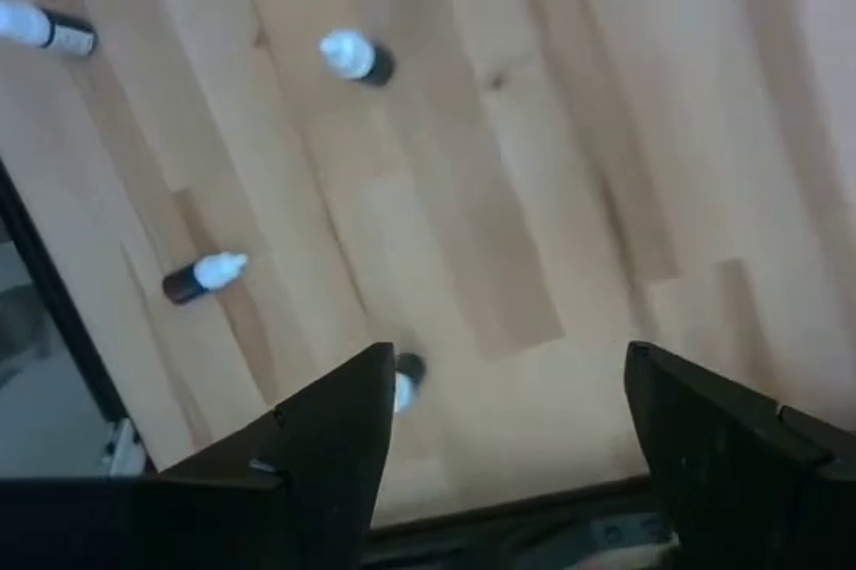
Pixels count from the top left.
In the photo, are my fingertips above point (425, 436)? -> Yes.
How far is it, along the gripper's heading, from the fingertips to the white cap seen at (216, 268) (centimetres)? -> 15.8 cm.
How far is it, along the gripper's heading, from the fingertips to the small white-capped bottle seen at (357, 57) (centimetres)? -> 13.1 cm.
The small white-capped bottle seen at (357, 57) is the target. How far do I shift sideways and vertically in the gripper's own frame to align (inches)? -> Left 2.3 in, then up 2.7 in.
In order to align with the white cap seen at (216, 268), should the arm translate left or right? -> Left.
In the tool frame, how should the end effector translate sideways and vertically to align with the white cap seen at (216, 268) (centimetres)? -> Left 14.5 cm, then down 3.1 cm.
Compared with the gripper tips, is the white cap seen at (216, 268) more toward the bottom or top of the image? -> Top.
